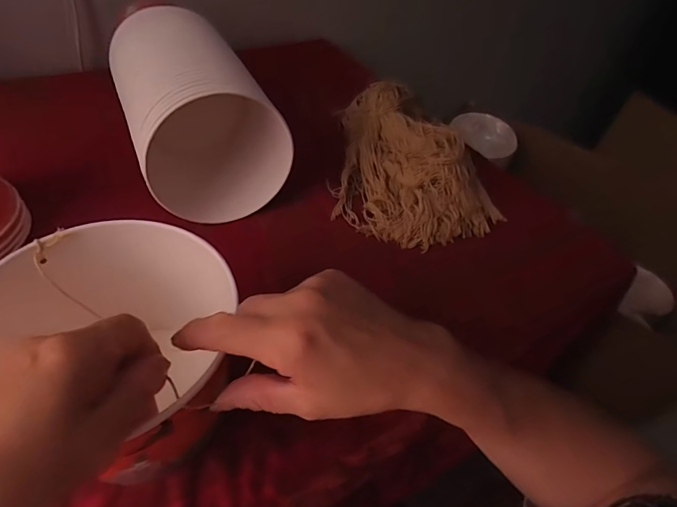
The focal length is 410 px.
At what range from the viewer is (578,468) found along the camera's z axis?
259 millimetres

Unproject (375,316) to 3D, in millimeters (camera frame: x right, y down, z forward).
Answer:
(21, 36, 230)

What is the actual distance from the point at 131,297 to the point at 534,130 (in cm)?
111.8

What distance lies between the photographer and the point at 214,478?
310 millimetres

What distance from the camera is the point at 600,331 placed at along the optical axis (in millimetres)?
549

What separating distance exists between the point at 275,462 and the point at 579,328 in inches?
18.66

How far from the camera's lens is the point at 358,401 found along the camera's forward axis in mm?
212

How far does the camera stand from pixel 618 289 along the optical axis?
0.501m

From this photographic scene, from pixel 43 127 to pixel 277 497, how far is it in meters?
0.724

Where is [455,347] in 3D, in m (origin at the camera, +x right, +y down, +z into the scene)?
(0.071, 0.056, 0.245)

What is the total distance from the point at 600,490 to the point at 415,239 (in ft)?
1.014

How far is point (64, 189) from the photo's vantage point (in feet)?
2.381

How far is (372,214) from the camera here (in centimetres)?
53.0

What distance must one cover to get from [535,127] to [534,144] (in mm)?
53

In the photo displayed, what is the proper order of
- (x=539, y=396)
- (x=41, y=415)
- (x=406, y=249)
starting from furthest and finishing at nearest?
(x=406, y=249) → (x=539, y=396) → (x=41, y=415)

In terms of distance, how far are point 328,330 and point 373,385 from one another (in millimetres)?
37

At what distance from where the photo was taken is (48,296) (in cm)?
27.6

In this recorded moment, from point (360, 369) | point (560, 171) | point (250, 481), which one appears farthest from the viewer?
point (560, 171)

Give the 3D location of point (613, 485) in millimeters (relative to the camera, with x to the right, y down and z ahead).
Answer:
(173, 146, 256)

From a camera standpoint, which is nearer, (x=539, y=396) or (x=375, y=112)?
(x=539, y=396)

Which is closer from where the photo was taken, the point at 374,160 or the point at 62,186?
the point at 374,160

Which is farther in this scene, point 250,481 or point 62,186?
point 62,186

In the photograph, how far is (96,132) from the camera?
757 mm
